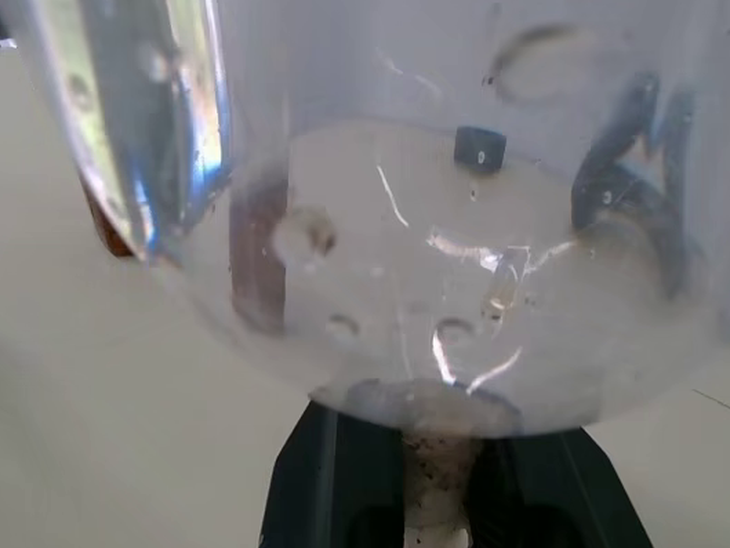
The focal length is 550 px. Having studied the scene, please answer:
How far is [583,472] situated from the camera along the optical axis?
64mm

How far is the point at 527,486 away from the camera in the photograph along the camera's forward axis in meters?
0.06

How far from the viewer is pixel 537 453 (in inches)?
2.56

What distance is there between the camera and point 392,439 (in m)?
0.07

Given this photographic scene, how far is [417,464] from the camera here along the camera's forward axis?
2.80 inches

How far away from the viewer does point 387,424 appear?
0.226 feet

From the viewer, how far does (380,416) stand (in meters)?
0.07

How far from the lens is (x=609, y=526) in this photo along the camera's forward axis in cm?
6.0

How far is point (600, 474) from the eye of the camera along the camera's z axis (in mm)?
65
